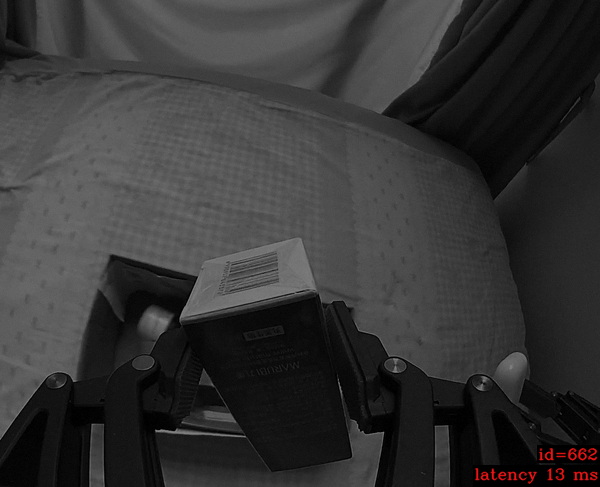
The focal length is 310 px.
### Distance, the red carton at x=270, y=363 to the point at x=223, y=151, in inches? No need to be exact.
24 inches

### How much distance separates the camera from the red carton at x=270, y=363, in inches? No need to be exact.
3 inches

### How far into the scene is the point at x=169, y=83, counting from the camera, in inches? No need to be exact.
27 inches

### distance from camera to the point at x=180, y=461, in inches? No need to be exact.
14 inches

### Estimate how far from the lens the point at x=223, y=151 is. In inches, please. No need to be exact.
25 inches

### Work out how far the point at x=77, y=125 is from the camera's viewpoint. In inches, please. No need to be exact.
21 inches

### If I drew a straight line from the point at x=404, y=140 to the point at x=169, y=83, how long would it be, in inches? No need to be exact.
28 inches

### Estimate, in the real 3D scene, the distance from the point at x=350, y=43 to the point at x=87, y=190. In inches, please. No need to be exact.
33 inches

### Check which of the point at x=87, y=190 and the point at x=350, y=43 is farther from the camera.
The point at x=350, y=43

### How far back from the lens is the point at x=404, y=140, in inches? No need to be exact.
34 inches

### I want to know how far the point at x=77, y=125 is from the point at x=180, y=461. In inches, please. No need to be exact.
29 inches

